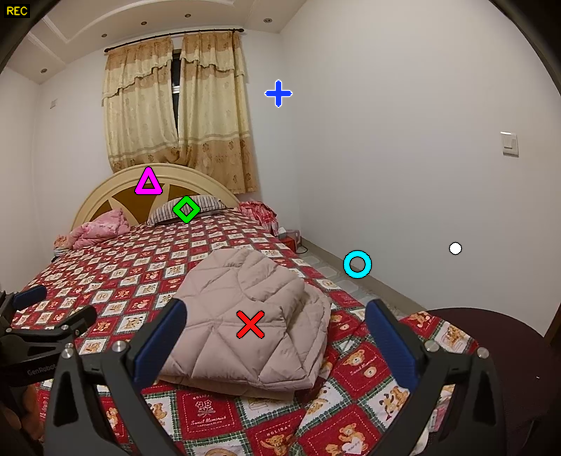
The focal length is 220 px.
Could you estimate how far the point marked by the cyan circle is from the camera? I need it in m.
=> About 1.55 meters.
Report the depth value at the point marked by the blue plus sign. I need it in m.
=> About 2.01 meters.
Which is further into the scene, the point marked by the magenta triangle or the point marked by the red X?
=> The point marked by the magenta triangle.
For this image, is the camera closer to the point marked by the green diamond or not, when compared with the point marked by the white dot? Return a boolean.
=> False
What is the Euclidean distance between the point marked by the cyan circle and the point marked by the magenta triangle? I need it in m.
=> About 1.98 meters.
